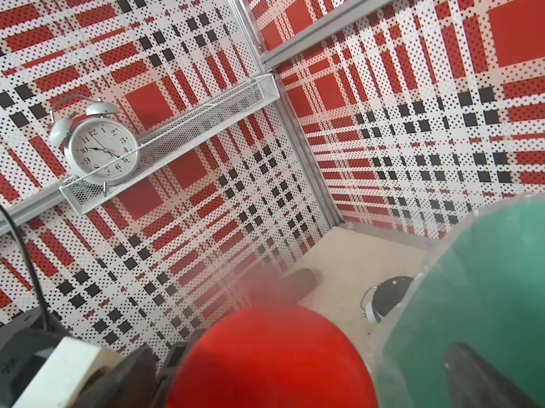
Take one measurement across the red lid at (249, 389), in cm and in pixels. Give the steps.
True size ≈ 6.3 cm
Endpoints: (172, 389), (373, 389)
Size in the image = 373 - 172 = 201 px
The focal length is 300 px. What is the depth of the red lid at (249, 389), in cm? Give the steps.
Depth = focal length * true size / size in the image = 300 * 6.3 / 201 = 9.4 cm
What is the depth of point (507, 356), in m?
0.264
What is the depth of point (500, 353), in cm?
25.9
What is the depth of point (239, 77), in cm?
74.2
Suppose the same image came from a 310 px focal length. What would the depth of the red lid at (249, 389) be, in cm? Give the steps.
Depth = focal length * true size / size in the image = 310 * 6.3 / 201 = 9.7 cm
